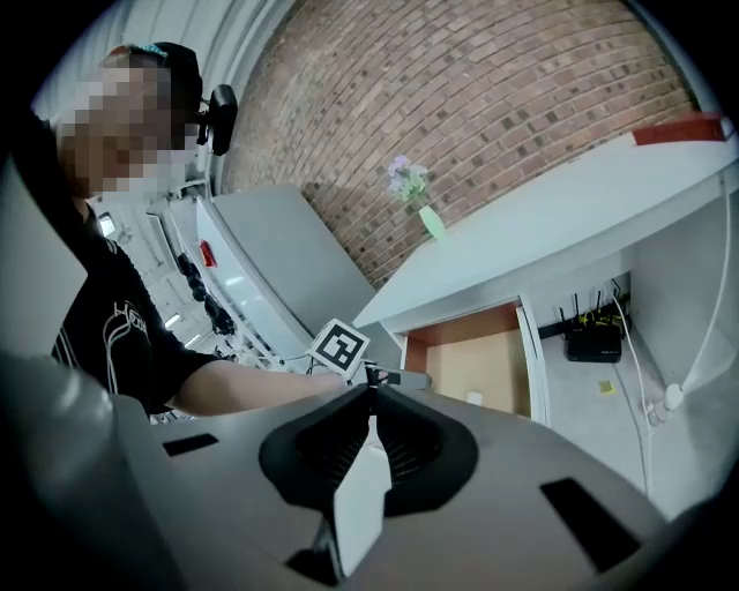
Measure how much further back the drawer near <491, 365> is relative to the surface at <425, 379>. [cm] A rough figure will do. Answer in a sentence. The drawer near <491, 365> is farther from the camera than the surface at <425, 379> by 8 centimeters.
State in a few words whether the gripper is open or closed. Closed, or nearly so
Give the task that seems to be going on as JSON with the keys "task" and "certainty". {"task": "using a gripper at an open desk drawer, possibly to put in or take out an item", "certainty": "low"}
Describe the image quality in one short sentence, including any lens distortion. The image is fairly clear but has strong fisheye distortion, dark corners and a pixelated patch over the person's face.
